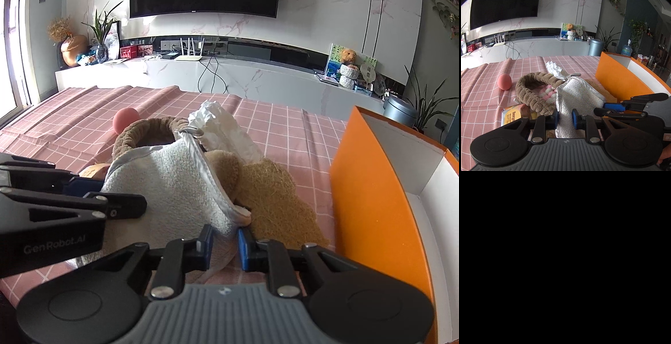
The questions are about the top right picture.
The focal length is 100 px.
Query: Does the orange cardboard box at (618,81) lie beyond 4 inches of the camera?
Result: yes
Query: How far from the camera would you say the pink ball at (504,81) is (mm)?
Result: 263 millimetres
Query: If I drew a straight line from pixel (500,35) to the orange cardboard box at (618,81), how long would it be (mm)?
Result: 1735 millimetres
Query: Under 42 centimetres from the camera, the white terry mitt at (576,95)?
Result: yes
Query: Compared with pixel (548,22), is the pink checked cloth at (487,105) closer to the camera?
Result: yes
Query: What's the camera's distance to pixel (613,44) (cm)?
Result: 201.3 centimetres
